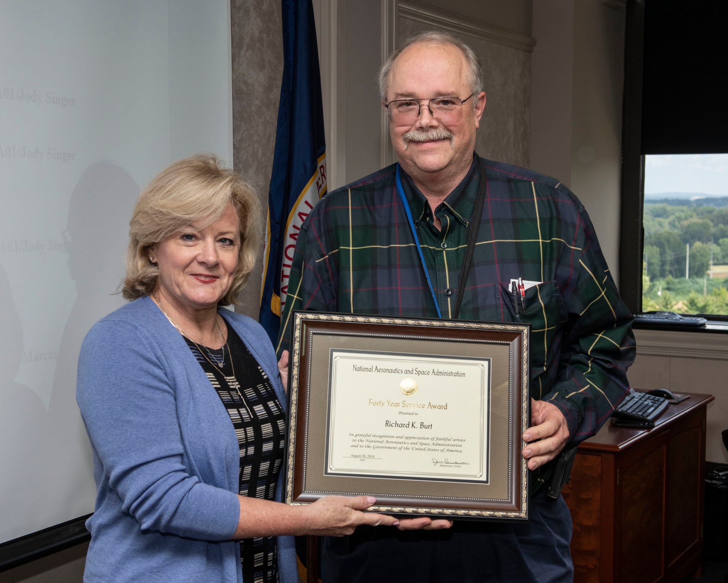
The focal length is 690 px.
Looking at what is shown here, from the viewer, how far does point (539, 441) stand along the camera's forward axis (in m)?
1.28

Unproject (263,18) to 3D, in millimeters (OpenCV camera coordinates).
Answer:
(-389, -1051, 2676)

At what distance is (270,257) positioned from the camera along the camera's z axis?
8.04 ft

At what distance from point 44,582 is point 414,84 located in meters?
1.76

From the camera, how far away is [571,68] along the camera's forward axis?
4.24 m

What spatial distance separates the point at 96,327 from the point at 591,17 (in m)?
4.10

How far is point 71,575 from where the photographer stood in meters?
2.10

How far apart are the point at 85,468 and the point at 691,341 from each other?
3.52m

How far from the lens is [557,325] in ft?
4.70

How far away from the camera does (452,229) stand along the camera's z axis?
144cm

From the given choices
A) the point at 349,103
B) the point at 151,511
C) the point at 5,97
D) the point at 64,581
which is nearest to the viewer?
the point at 151,511

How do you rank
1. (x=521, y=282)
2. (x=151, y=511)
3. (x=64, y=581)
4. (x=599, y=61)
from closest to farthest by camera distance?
(x=151, y=511), (x=521, y=282), (x=64, y=581), (x=599, y=61)

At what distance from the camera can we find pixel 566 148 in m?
4.27

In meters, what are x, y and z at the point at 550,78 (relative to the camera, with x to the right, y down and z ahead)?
(1.16, -1.32, 4.32)

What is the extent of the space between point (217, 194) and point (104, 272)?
0.81 m

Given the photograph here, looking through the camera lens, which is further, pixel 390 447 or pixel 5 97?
pixel 5 97

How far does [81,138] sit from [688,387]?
3677 millimetres

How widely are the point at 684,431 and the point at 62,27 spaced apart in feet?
9.64

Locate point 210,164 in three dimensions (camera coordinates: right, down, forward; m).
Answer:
(-0.31, -0.25, 1.39)

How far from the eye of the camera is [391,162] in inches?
127

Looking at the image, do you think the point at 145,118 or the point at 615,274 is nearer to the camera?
the point at 145,118

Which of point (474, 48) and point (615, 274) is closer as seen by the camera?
point (474, 48)

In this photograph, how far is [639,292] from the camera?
467 cm
